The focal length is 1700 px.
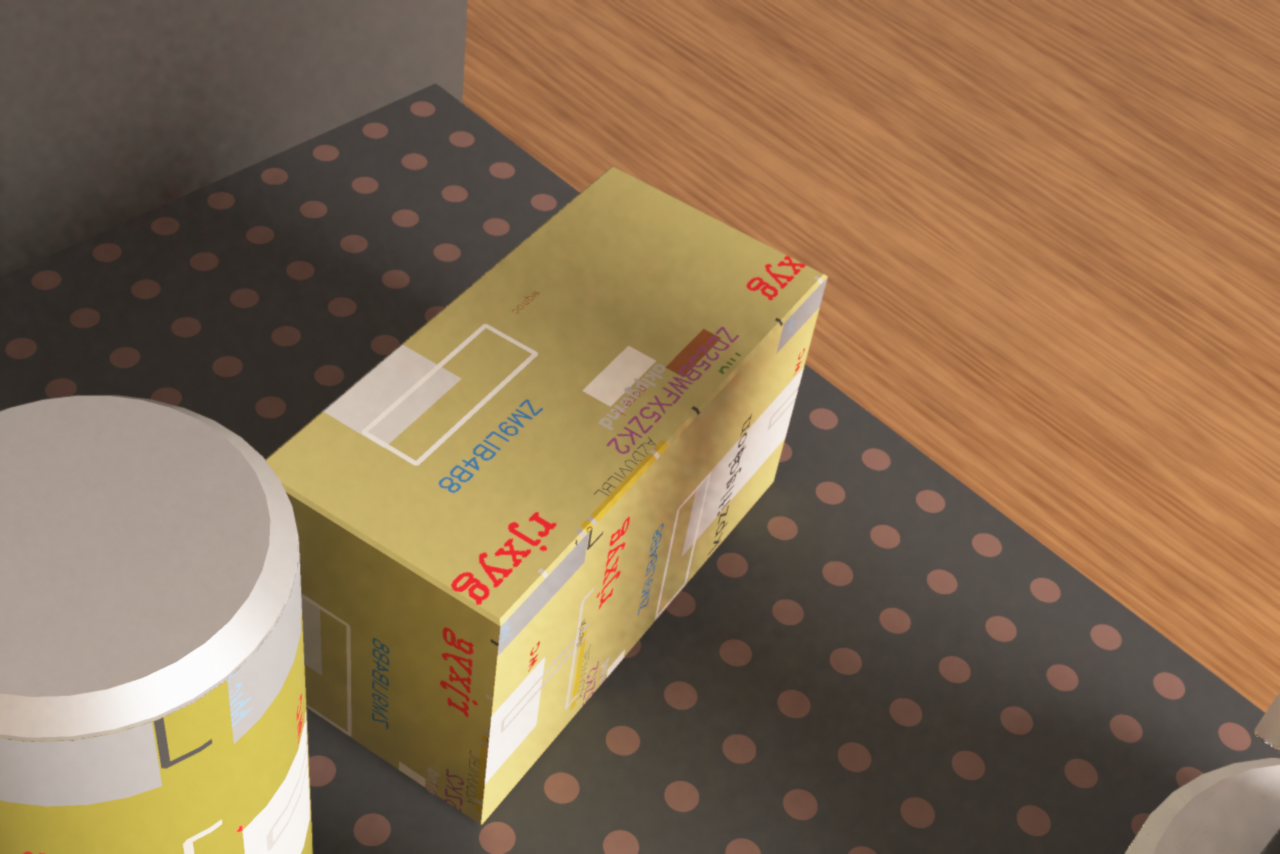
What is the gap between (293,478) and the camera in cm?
33.1

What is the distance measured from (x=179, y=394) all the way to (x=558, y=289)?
122 millimetres

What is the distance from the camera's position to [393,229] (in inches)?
19.48

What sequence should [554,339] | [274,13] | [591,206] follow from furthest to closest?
1. [274,13]
2. [591,206]
3. [554,339]

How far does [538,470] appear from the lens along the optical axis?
0.340 meters

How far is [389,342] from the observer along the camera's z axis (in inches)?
18.23

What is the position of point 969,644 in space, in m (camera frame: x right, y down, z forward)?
(0.081, 0.053, 0.416)

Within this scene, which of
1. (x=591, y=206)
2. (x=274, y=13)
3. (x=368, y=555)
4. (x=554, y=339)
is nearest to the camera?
(x=368, y=555)

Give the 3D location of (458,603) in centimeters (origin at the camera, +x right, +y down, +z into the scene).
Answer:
(-3.4, 3.3, 31.7)

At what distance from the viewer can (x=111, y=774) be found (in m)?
0.246

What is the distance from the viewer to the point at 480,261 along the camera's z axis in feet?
1.607

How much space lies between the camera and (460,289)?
48.1 centimetres

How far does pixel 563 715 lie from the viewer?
0.380m

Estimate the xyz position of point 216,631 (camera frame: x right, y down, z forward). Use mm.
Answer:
(-61, 30, 246)

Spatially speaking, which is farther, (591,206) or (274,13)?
(274,13)

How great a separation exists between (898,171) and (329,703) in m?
1.440

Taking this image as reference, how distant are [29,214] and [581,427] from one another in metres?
0.195

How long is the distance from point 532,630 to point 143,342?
6.92 inches

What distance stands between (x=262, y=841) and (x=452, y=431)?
0.305 ft

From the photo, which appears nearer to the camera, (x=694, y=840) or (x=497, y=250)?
(x=694, y=840)

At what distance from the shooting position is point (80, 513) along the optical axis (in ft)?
0.847

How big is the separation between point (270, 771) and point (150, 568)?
0.146 feet
